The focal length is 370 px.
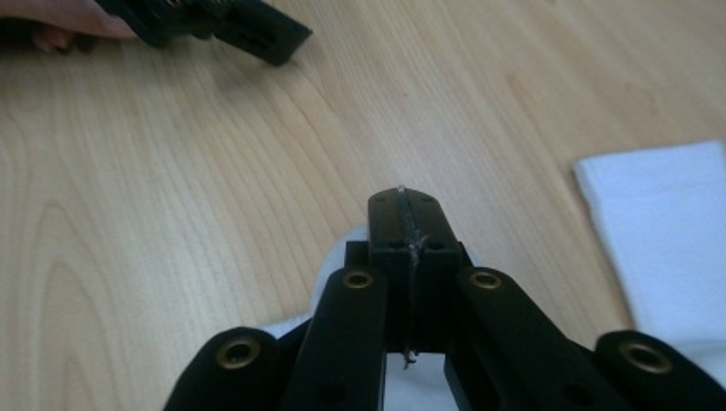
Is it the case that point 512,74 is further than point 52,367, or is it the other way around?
point 512,74

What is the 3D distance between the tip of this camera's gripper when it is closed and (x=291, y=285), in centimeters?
5.9

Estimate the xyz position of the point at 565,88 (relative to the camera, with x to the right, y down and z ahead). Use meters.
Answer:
(0.106, -0.061, 0.192)

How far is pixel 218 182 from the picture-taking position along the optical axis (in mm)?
166

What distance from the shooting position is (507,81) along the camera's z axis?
193 millimetres

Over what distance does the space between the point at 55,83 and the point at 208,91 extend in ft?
0.249

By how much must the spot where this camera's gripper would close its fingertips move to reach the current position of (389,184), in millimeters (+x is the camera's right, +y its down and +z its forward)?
(3, -16, 57)

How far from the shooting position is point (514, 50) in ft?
0.660

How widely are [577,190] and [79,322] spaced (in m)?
0.216

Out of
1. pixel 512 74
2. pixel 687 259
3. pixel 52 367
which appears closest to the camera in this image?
pixel 52 367

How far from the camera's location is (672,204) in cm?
16.7

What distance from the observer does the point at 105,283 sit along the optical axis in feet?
0.486

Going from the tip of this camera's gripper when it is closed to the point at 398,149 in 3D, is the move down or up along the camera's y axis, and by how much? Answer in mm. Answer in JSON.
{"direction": "up", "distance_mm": 33}

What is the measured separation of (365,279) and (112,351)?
12.2cm

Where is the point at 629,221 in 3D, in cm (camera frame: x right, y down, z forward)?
(11.8, 0.7, 16.3)

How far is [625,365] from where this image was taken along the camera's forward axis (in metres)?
0.053

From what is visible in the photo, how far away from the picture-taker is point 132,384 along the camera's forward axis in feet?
0.443

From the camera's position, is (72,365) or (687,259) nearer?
(72,365)

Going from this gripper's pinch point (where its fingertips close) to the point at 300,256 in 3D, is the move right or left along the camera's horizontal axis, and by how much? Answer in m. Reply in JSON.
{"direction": "left", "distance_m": 0.034}

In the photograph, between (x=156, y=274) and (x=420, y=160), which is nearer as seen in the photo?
(x=156, y=274)

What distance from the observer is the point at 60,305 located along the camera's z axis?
144 millimetres

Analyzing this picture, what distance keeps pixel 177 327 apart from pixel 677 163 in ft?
0.760

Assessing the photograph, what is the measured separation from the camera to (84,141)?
172 mm

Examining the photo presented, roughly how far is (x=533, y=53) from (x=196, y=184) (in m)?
0.185

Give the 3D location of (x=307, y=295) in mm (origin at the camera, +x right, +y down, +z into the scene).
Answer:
(-22, 36, 149)

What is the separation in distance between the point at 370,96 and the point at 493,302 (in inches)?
5.58

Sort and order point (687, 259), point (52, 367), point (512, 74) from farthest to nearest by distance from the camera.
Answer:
point (512, 74) > point (687, 259) > point (52, 367)
